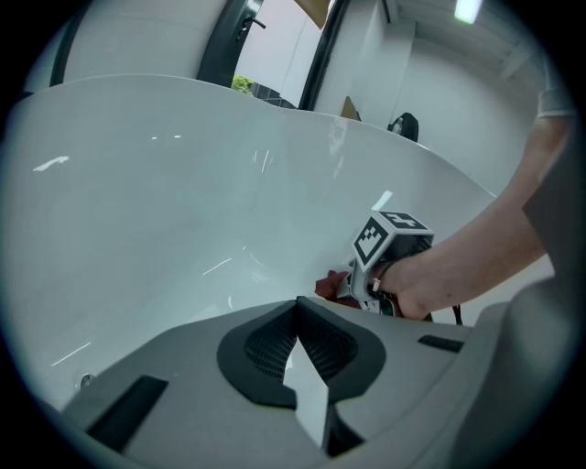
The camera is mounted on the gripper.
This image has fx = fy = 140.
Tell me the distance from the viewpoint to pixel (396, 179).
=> Approximately 25.0cm.
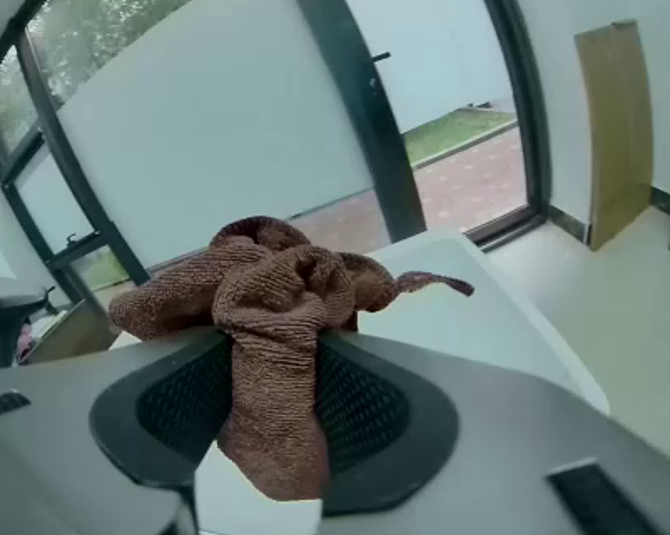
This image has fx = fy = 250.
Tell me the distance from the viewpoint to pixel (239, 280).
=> Approximately 9.3cm.
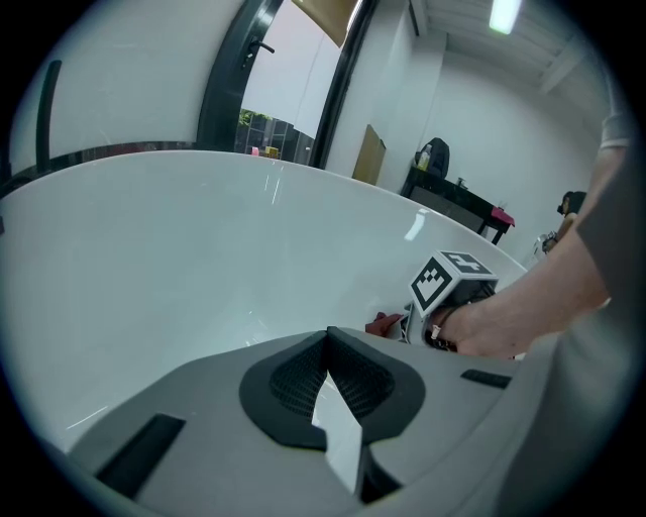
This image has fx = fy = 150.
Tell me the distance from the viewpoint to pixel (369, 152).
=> Approximately 111.8cm.
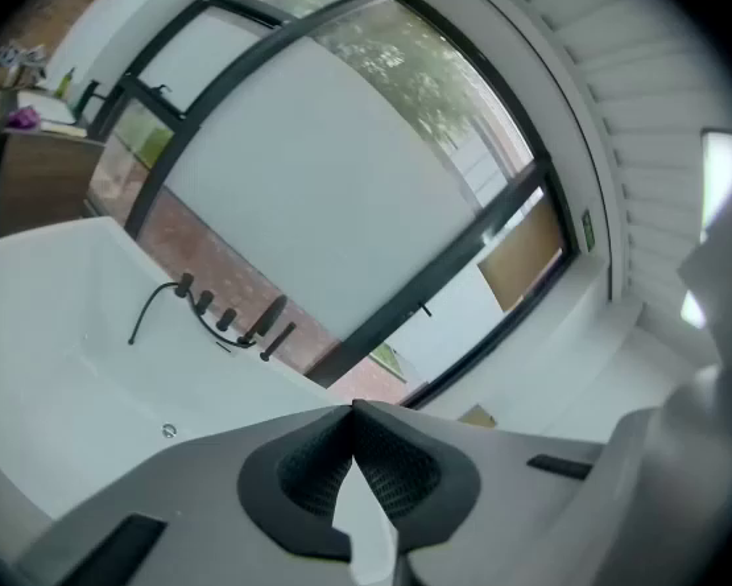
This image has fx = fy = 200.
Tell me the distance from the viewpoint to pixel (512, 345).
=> Approximately 138.6cm.
